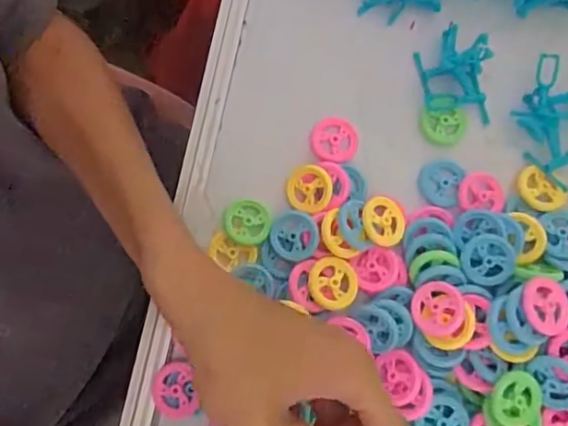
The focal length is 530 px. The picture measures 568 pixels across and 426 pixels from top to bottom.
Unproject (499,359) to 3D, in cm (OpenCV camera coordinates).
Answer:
(11.7, 7.8, 30.7)

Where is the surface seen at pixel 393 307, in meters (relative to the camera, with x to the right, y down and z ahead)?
(0.062, 0.053, 0.317)

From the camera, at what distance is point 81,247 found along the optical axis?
0.37 meters

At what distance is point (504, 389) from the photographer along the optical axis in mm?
303

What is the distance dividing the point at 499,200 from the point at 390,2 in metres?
0.14

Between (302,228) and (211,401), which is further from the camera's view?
(302,228)

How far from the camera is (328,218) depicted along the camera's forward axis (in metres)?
0.32

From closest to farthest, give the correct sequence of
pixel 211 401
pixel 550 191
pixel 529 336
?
1. pixel 211 401
2. pixel 529 336
3. pixel 550 191

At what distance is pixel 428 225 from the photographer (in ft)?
1.07

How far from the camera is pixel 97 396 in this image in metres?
0.42

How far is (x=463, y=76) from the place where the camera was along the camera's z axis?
0.34 m

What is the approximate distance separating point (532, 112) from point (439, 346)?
0.512ft

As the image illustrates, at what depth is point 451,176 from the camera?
0.34 metres

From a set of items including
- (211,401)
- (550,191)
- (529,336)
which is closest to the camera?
(211,401)

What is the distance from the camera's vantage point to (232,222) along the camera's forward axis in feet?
1.08

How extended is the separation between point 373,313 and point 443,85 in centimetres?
15.0

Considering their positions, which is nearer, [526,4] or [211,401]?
[211,401]

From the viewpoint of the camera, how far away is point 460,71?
1.113 ft

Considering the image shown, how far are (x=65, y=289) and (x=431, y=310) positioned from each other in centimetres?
24.3

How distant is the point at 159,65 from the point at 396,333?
464mm

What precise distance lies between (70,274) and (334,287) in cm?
18.7

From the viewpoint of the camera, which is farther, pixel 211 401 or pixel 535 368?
pixel 535 368

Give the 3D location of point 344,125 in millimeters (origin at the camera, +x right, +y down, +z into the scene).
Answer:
(38, -56, 337)
